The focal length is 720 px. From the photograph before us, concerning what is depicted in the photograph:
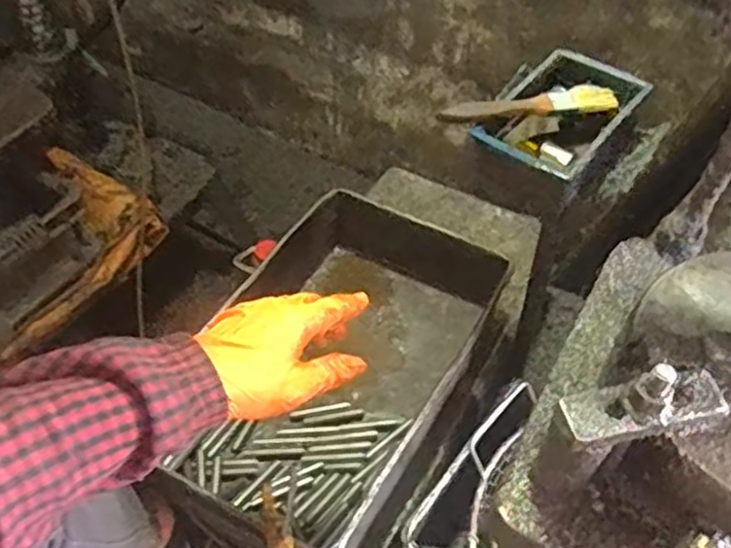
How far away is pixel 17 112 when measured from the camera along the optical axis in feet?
3.582

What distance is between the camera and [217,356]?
0.507 meters

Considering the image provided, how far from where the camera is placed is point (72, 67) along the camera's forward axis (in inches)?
48.00

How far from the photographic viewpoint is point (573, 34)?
1.369 meters

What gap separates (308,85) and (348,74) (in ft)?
0.533

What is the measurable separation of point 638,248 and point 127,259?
0.923 metres

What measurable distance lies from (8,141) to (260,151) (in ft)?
3.449

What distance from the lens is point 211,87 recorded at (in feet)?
6.875

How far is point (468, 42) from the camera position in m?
1.532

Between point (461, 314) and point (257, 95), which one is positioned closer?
point (461, 314)

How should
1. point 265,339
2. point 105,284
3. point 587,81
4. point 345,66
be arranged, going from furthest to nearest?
1. point 345,66
2. point 105,284
3. point 587,81
4. point 265,339

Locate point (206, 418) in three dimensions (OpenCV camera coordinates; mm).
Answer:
(-108, 98, 488)

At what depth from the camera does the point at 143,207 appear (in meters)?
1.256

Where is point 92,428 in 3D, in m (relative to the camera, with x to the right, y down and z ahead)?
(-0.173, 0.098, 0.453)

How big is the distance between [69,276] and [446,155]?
0.984 metres

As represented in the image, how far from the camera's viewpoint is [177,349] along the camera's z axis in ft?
1.631

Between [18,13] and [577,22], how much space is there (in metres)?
0.971

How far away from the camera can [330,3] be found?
1699 mm

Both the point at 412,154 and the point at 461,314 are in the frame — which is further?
the point at 412,154

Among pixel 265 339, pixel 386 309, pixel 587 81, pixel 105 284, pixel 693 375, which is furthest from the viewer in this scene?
pixel 105 284

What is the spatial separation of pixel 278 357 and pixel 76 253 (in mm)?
793

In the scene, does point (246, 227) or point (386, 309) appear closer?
point (386, 309)

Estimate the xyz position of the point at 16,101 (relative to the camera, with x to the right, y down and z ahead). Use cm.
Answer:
(-53.5, -26.4, 109.5)
